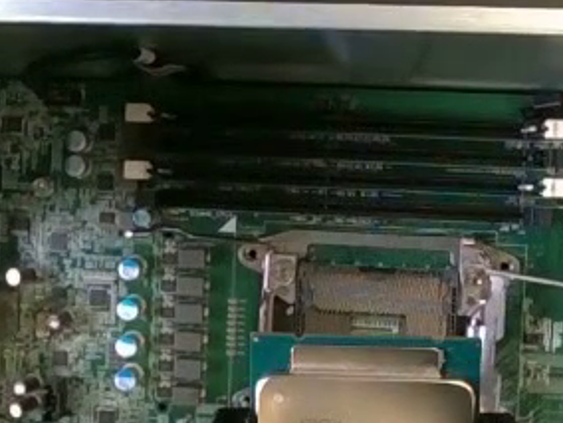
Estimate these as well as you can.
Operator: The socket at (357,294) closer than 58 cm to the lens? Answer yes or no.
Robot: Yes.
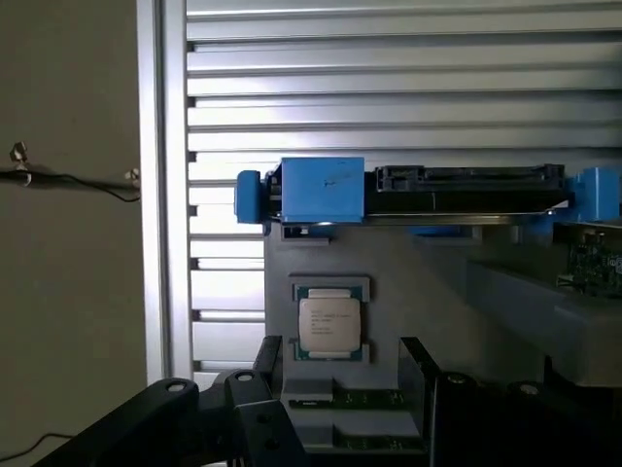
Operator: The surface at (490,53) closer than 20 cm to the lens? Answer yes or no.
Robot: No.
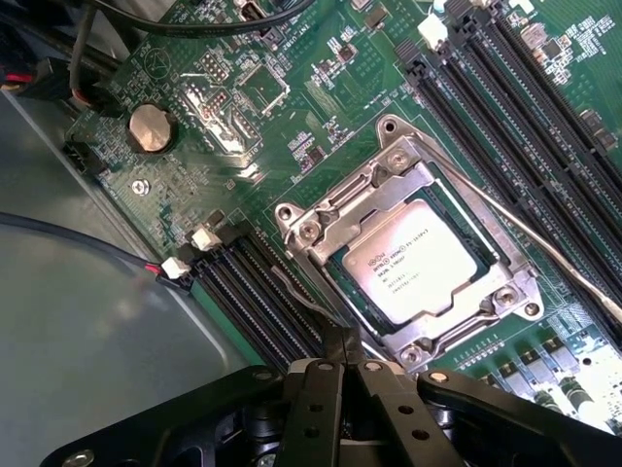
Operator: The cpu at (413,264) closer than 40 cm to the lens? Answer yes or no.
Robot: Yes.
